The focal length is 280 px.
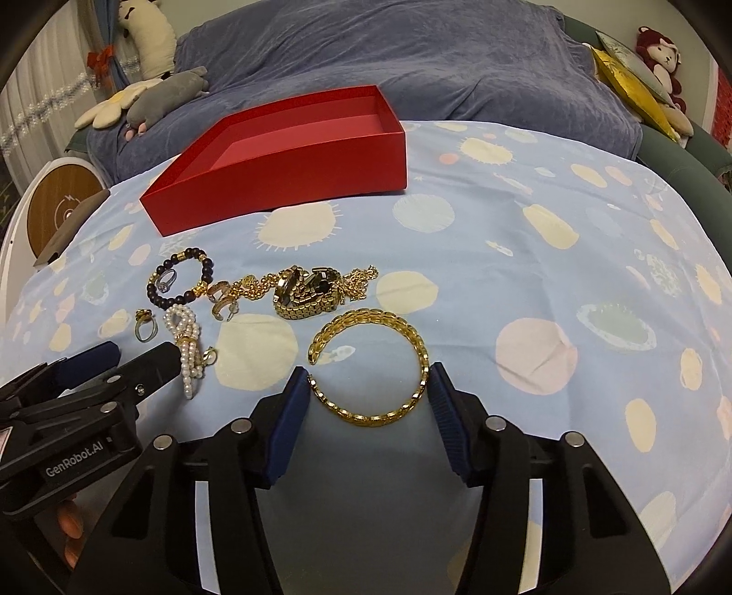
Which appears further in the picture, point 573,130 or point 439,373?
point 573,130

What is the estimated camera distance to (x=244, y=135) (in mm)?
355

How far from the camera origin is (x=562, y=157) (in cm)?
26.4

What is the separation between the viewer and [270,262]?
0.596ft

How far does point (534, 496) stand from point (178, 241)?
306 millimetres

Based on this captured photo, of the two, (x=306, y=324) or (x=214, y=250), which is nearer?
(x=306, y=324)

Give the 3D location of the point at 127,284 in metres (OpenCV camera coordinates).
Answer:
(-0.217, -0.011, 0.187)

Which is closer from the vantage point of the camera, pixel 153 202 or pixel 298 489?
pixel 298 489

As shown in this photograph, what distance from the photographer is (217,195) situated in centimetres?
20.1

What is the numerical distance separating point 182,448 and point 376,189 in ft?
0.688

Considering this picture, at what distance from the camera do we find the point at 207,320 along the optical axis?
0.512ft

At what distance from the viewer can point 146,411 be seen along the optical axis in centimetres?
11.8

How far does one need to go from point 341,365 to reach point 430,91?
796 mm

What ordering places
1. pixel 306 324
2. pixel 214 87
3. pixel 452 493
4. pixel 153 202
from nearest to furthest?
pixel 452 493
pixel 306 324
pixel 153 202
pixel 214 87

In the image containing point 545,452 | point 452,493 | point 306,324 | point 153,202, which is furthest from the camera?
point 153,202

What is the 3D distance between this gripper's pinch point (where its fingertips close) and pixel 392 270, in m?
0.067

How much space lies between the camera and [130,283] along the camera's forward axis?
0.188 metres

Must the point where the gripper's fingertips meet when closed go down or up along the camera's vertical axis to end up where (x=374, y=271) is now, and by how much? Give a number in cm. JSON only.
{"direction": "up", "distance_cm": 5.2}

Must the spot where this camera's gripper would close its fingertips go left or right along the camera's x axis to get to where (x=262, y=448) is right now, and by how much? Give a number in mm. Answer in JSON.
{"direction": "left", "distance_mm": 31}

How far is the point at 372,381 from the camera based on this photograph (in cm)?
12.7

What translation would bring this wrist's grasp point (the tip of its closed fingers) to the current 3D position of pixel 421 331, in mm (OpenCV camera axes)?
(27, -19, 12)

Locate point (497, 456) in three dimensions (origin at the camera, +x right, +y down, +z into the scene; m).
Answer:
(0.035, 0.043, 0.061)

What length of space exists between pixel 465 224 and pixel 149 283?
0.252m

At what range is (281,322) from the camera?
15.1cm

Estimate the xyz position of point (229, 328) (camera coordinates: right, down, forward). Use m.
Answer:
(-0.080, 0.018, 0.151)

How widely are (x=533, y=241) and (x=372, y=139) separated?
135 mm

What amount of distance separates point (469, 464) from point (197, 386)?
0.448ft
